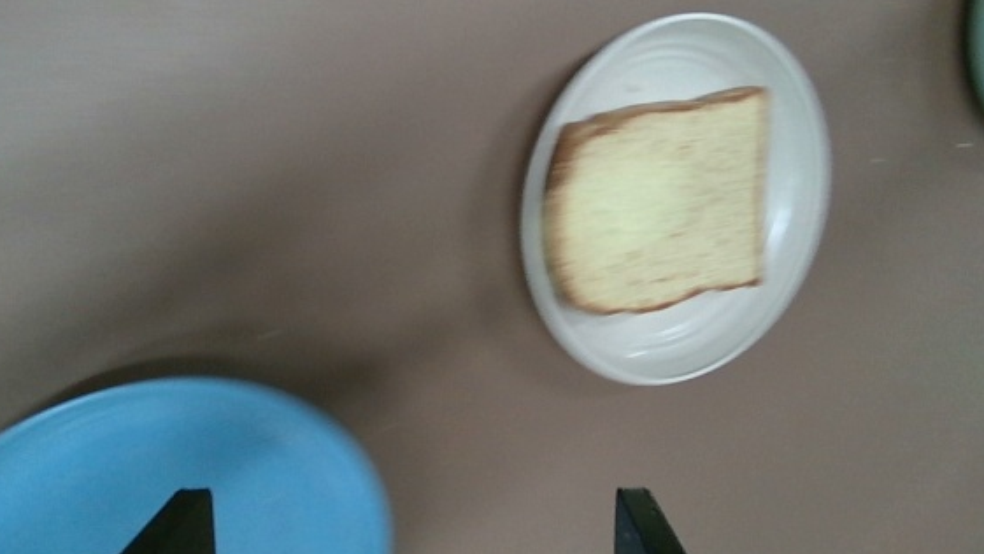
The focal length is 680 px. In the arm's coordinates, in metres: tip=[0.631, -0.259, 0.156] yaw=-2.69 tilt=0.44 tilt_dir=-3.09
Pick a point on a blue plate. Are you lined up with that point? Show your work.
Blue plate: pixel (55, 493)
Spot straight below the gripper: (290, 298)
Offset right in the picture ~ -0.107 m
Offset up in the picture ~ -0.068 m
Picture right, in the arm's axes = (cos(yaw), sin(yaw)) = (cos(-2.69), sin(-2.69)) = (-0.900, -0.436)
Picture up, in the arm's axes = (-sin(yaw), cos(yaw)) = (0.436, -0.900)
Move = offset right * picture right + offset up * picture up = -0.107 * (-0.900, -0.436) + (-0.068) * (0.436, -0.900) = (0.067, 0.108) m
Goal = tip + move = (0.631, -0.259) + (0.067, 0.108) = (0.698, -0.151) m
Distance to move = sqrt(0.067**2 + 0.108**2) = 0.127 m
Lined up (within 0.02 m)? 0.127 >= 0.02, so no
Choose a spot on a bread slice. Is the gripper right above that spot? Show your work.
Bread slice: pixel (655, 184)
Spot straight below the gripper: (290, 298)
Offset right in the picture ~ 0.195 m
Offset up in the picture ~ 0.039 m
Picture right, in the arm's axes = (cos(yaw), sin(yaw)) = (cos(-2.69), sin(-2.69)) = (-0.900, -0.436)
Picture up, in the arm's axes = (-sin(yaw), cos(yaw)) = (0.436, -0.900)
Move = offset right * picture right + offset up * picture up = 0.195 * (-0.900, -0.436) + 0.039 * (0.436, -0.900) = (-0.158, -0.120) m
Goal = tip + move = (0.631, -0.259) + (-0.158, -0.120) = (0.473, -0.379) m
Distance to move = sqrt((-0.158)**2 + (-0.120)**2) = 0.198 m
Lined up (within 0.02 m)? 0.198 >= 0.02, so no
